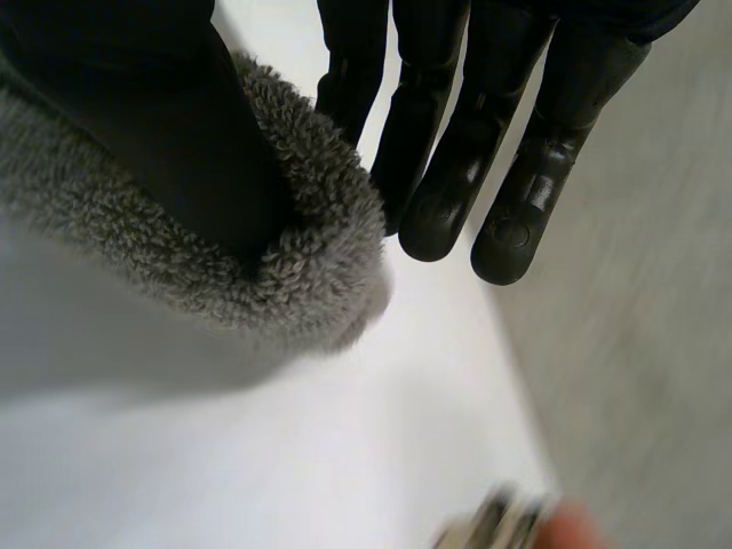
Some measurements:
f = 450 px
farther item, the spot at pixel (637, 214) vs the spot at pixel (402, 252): spot at pixel (637, 214)
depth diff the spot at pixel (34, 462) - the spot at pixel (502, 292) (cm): -52
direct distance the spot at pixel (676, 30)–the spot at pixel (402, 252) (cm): 46
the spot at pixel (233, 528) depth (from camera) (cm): 19
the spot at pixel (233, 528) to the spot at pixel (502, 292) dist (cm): 54
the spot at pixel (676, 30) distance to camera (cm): 55
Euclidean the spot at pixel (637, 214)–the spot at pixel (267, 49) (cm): 49
